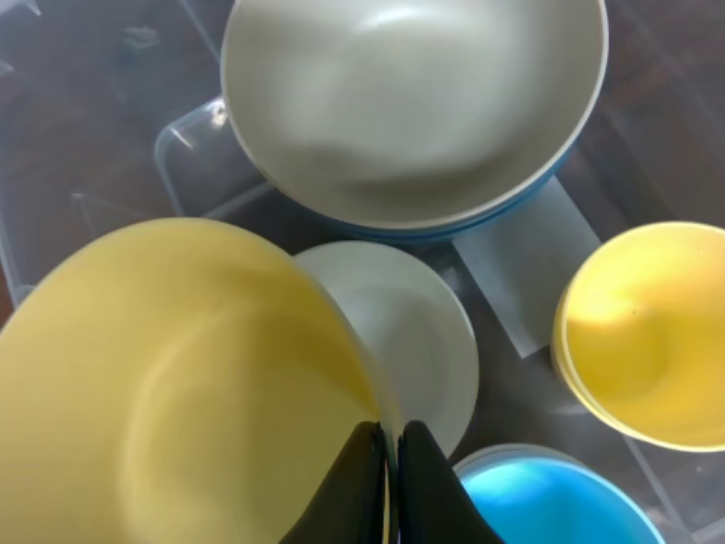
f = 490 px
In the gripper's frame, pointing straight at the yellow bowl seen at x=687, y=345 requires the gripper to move down.
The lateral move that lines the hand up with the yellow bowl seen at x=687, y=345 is 13.7 cm right.
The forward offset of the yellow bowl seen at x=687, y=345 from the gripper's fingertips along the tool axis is 11.0 cm.
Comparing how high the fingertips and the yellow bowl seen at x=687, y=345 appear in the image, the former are lower.
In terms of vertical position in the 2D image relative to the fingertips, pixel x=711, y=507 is further down.
